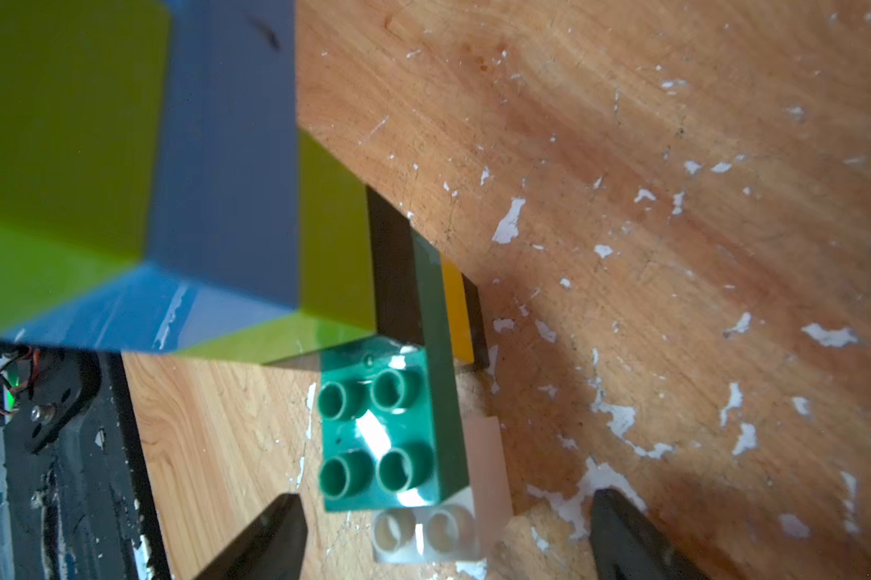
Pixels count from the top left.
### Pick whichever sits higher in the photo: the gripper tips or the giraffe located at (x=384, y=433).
the giraffe located at (x=384, y=433)

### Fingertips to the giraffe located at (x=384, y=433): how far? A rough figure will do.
31 millimetres

